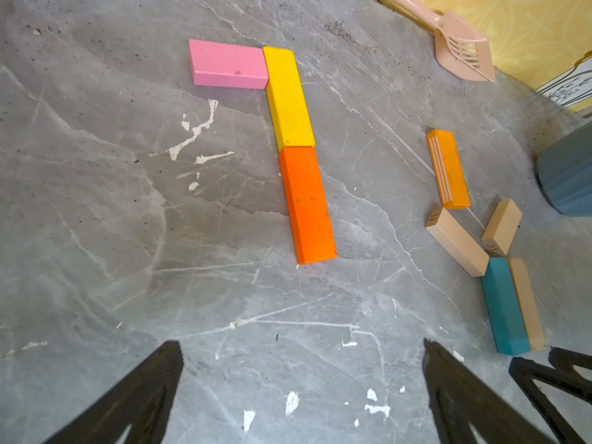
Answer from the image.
**Question:** How far the fingers are from the tan block at (x=518, y=269) in cm?
**Answer:** 30.3 centimeters

**Question:** For alignment with the lighter orange block at (x=441, y=144), is a rightward move of the end effector required? Return a boolean.
**Answer:** true

**Question:** Which way, up or down in the wrist camera picture, should the jaws move so they point straight at the lighter orange block at (x=441, y=144)?
**Answer:** up

**Question:** How much left-right adjustment before the fingers are lined up with the orange bar at (x=313, y=238) in cm?
**Answer:** 1.3 centimeters right

**Question:** How far away from the viewer does the lighter orange block at (x=441, y=144) sit in cm?
**Answer:** 28.5 centimeters

